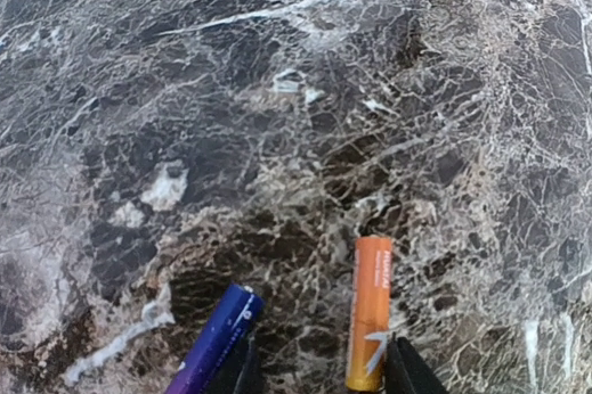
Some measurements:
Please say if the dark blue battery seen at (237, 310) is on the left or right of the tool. Left.
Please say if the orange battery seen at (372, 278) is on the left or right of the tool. Right.
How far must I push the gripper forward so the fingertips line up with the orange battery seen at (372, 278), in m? 0.016 m.
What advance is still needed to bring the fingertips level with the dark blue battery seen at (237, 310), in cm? 0.9 cm.
